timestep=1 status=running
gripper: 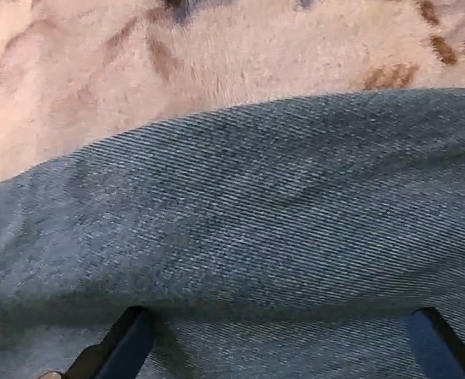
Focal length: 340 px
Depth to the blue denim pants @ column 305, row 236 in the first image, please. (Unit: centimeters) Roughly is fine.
10 centimetres
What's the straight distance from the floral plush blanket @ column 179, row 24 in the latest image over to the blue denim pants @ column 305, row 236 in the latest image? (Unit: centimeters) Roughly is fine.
11 centimetres
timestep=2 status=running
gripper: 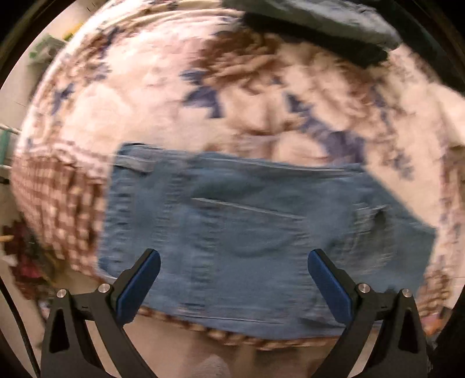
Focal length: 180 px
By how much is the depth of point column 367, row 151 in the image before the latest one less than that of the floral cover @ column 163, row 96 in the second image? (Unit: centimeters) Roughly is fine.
18 centimetres
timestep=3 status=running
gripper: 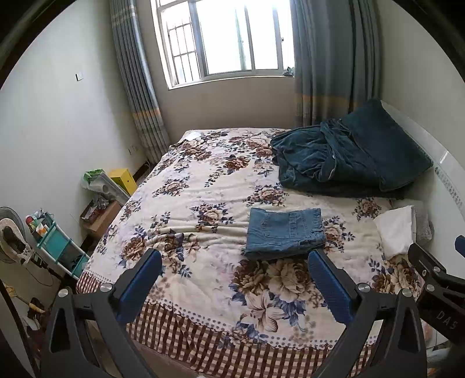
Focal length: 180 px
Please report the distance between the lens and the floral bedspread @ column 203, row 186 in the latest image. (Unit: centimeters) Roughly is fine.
123 centimetres
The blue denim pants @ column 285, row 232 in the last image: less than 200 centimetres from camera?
yes
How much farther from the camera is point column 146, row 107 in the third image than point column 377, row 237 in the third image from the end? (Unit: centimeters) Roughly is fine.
192 centimetres
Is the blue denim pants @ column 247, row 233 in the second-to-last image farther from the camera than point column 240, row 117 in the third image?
no
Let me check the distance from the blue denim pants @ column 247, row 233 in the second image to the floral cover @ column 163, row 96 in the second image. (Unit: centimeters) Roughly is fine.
28 centimetres
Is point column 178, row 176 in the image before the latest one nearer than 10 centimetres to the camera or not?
no
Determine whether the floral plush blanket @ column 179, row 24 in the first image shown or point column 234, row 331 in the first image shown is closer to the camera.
point column 234, row 331 in the first image shown
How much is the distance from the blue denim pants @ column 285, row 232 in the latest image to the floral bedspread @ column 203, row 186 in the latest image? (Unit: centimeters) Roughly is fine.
68 centimetres
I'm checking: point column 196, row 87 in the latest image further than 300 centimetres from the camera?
no
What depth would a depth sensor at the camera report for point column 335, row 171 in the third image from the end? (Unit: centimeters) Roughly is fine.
10 centimetres
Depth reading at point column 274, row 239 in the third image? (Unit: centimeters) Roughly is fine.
75 centimetres
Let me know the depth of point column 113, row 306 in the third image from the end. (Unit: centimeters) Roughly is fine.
11 centimetres
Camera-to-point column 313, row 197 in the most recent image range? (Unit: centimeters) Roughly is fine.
103 centimetres
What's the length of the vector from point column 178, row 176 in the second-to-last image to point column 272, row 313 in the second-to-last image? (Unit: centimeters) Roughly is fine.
26 centimetres
